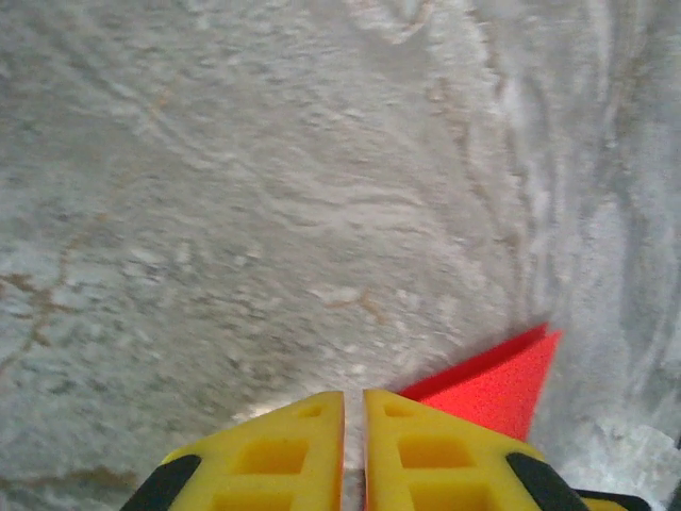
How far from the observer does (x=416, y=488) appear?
56mm

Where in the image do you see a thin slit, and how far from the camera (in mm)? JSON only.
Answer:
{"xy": [353, 399], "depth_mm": 113}

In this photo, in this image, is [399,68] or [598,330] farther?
[598,330]

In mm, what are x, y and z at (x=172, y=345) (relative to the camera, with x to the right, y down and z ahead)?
(-32, 17, 78)

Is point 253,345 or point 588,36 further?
point 588,36

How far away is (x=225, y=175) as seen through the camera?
7.5 centimetres

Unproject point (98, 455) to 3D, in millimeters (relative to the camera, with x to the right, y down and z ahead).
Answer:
(-45, 36, 75)

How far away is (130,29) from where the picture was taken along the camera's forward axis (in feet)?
0.199

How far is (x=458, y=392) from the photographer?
137 mm

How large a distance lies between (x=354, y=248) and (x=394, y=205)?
1.5 cm

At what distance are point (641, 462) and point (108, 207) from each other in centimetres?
47.4

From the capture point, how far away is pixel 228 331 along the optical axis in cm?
8.4

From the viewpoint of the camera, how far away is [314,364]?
0.330 ft

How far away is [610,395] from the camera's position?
25.8cm

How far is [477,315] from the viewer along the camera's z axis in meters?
0.139

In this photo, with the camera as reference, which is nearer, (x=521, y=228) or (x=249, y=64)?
(x=249, y=64)

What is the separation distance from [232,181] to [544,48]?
102 millimetres
